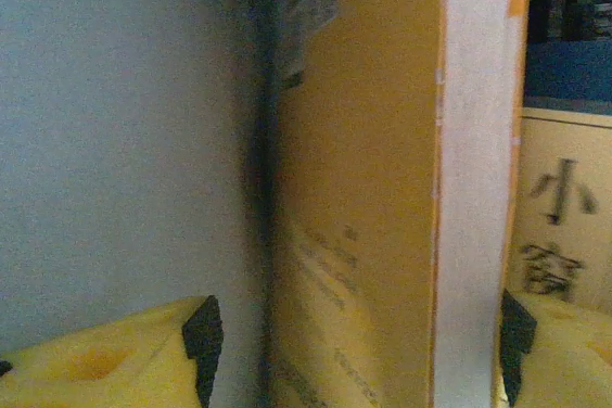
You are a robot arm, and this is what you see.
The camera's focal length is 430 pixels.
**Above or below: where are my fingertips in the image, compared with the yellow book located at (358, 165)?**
below

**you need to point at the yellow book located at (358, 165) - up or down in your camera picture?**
up

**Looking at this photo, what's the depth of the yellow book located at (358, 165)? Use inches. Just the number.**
4.0

